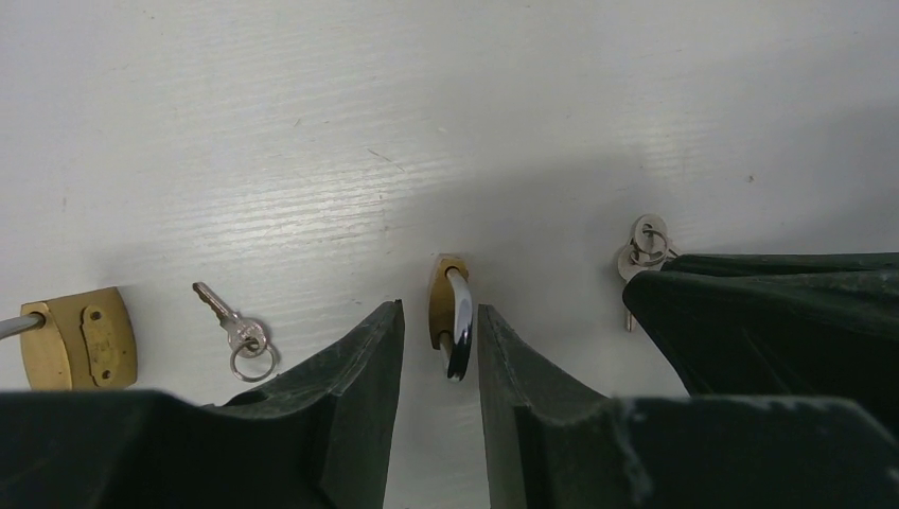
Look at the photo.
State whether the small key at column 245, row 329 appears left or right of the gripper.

left

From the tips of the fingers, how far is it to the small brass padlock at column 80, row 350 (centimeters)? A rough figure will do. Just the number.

11

